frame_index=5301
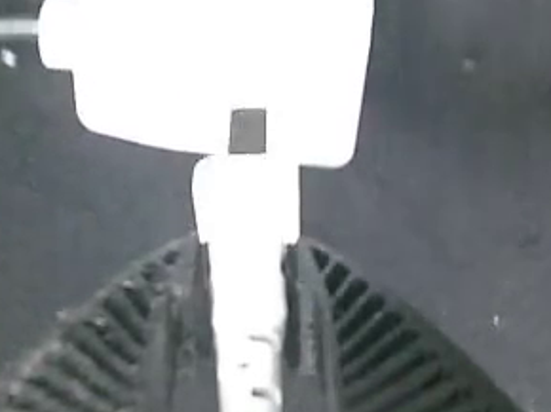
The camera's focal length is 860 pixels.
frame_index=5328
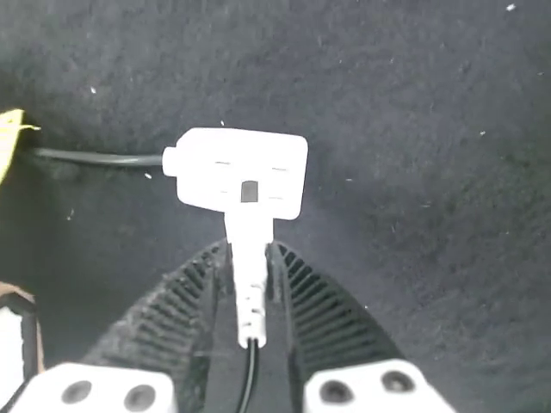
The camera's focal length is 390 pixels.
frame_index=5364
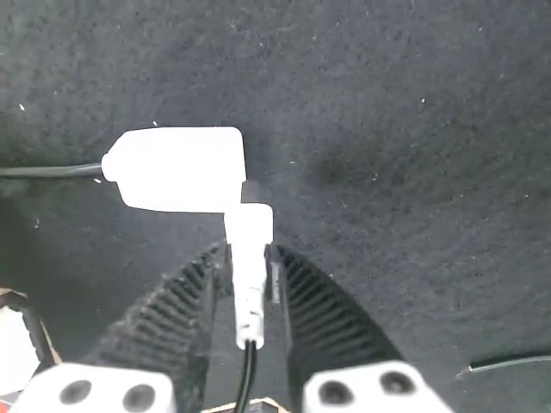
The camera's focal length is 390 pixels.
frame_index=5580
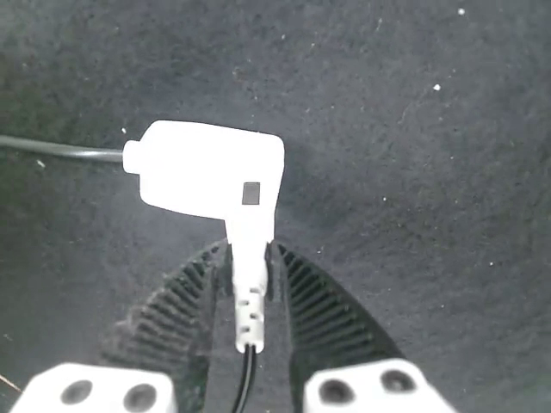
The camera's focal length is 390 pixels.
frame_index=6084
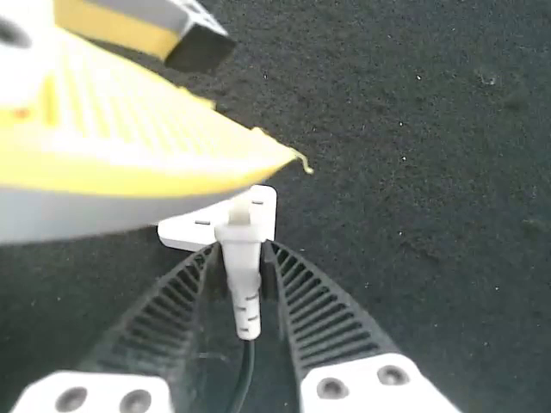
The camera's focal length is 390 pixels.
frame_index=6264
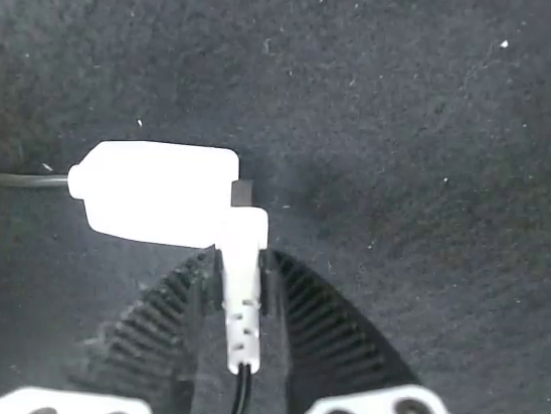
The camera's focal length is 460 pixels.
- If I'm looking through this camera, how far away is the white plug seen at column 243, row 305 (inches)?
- The white plug seen at column 243, row 305 is at a depth of 4.9 inches.
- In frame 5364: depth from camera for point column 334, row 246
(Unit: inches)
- The range from the camera to point column 334, row 246 is 7.2 inches.
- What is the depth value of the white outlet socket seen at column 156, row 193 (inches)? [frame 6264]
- Looking through the camera, the white outlet socket seen at column 156, row 193 is about 5.5 inches away.
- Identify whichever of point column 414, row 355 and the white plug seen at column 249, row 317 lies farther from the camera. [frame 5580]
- Between point column 414, row 355 and the white plug seen at column 249, row 317, the object deeper in the scene is point column 414, row 355.
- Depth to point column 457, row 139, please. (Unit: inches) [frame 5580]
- Along the camera's viewing axis, point column 457, row 139 is 5.5 inches out.
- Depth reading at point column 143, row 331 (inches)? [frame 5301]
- From the lens, point column 143, row 331 is about 4.3 inches away.
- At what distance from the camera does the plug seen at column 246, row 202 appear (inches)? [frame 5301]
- The plug seen at column 246, row 202 sits 4.9 inches from the camera.
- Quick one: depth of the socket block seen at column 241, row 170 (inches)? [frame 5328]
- The socket block seen at column 241, row 170 appears at a camera distance of 5.7 inches.
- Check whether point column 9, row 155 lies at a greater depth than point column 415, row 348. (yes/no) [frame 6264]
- no
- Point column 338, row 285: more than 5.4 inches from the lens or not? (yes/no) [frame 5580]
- no
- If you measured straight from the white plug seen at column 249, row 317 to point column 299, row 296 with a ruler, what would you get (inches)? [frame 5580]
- Going straight from the white plug seen at column 249, row 317 to point column 299, row 296 covers 1.2 inches.
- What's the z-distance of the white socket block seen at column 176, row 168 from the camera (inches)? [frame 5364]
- From the lens, the white socket block seen at column 176, row 168 is about 5.6 inches away.
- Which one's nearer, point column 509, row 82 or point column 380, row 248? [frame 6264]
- Between point column 509, row 82 and point column 380, row 248, the one closer to the camera is point column 509, row 82.
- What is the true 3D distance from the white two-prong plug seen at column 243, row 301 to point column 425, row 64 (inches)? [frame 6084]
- The actual distance between the white two-prong plug seen at column 243, row 301 and point column 425, row 64 is close to 8.1 inches.
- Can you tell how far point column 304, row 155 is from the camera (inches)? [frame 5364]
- Point column 304, row 155 lies at roughly 6.3 inches from the camera.
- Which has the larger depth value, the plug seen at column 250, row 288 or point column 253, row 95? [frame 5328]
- Between the plug seen at column 250, row 288 and point column 253, row 95, the greater distance from the camera belongs to point column 253, row 95.
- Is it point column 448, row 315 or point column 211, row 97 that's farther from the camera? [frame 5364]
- In terms of distance to the camera, between point column 448, row 315 and point column 211, row 97 the larger belongs to point column 448, row 315.
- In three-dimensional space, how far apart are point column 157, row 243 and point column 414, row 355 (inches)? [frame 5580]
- As the crow flies, point column 157, row 243 to point column 414, row 355 is 5.4 inches.
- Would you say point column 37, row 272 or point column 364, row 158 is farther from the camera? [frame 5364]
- Between point column 37, row 272 and point column 364, row 158, the one lying at greater depth is point column 37, row 272.
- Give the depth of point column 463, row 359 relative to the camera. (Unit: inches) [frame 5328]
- The distance between the lens and point column 463, row 359 is 7.7 inches.
